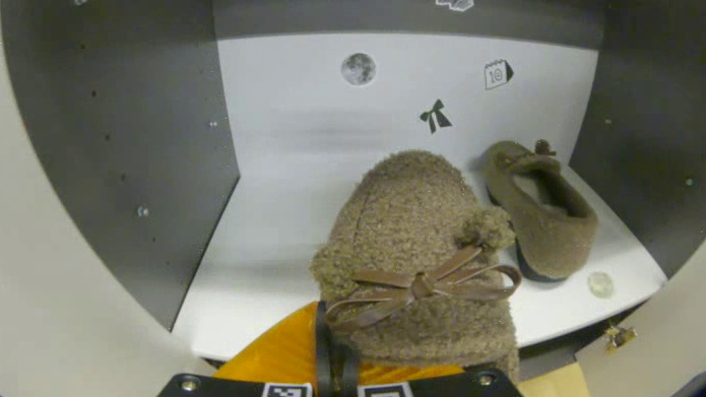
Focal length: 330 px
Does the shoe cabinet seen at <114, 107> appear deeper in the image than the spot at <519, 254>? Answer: nope
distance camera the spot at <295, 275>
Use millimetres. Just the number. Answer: 309
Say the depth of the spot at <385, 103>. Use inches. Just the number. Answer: 14.8
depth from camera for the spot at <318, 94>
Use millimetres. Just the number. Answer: 364
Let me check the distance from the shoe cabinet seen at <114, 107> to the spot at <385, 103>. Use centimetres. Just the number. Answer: 30.1
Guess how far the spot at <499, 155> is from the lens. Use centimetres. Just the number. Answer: 36.1
